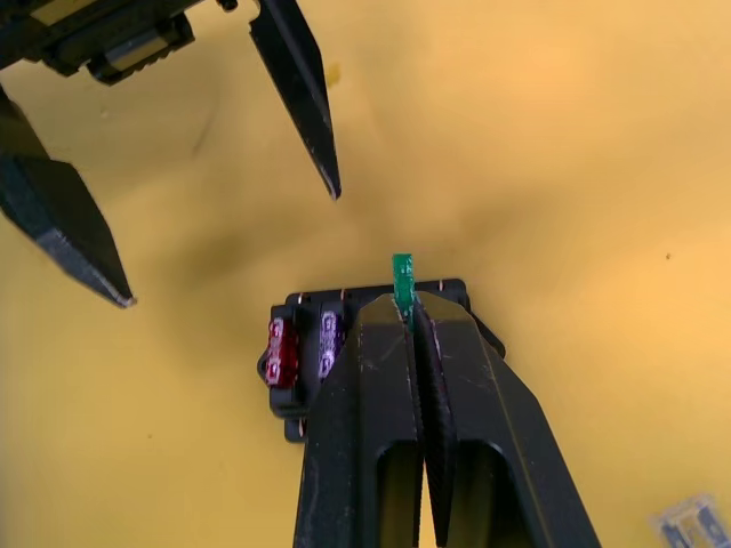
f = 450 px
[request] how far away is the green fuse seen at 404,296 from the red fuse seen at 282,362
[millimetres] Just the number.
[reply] 63
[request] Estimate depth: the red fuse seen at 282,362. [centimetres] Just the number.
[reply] 14.0
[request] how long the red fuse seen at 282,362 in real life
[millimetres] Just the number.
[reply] 21
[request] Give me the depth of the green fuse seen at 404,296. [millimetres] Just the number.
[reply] 93
